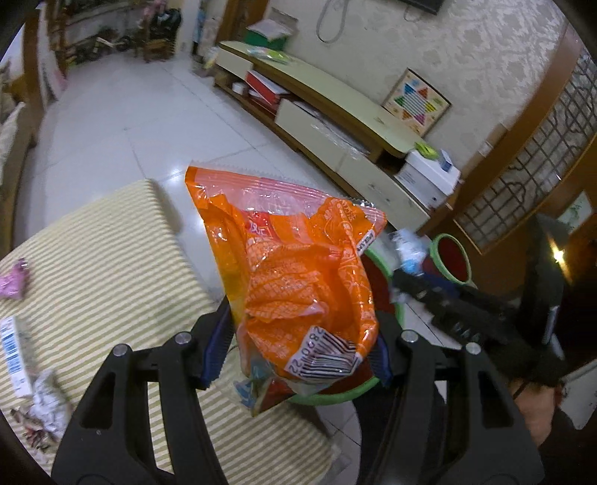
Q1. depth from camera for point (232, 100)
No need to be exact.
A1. It's about 143 cm away.

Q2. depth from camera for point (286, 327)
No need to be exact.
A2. It's about 8 cm away.

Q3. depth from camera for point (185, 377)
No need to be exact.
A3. It's about 5 cm away.

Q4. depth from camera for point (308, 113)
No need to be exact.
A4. It's about 103 cm away.

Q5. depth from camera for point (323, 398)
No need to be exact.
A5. It's about 19 cm away.

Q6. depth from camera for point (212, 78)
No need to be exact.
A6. It's about 161 cm away.

